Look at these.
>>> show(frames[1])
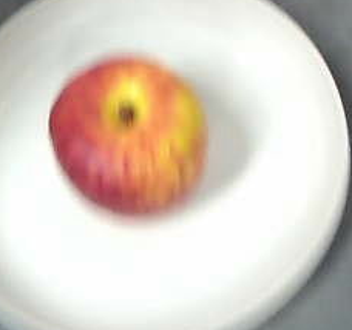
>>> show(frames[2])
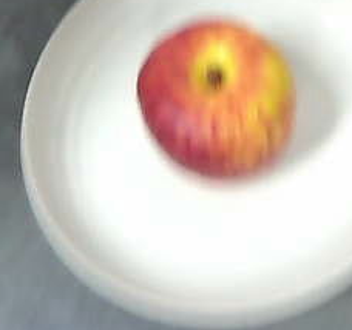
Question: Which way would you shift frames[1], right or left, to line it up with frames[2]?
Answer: right

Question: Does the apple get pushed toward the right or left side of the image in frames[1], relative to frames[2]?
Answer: left

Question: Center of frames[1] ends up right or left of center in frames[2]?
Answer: right

